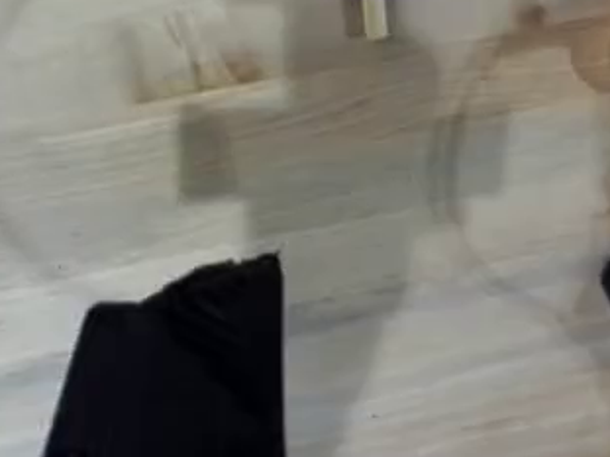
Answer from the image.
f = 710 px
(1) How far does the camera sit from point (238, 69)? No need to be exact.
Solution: ~400 millimeters
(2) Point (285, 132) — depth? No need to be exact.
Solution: ~413 millimeters
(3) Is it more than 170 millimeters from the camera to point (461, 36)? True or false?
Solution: True
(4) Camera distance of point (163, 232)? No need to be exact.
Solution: ~421 millimeters
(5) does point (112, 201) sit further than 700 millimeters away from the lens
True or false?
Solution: False
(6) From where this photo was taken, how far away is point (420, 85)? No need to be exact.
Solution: ~415 millimeters
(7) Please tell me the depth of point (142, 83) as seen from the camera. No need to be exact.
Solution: ~396 millimeters
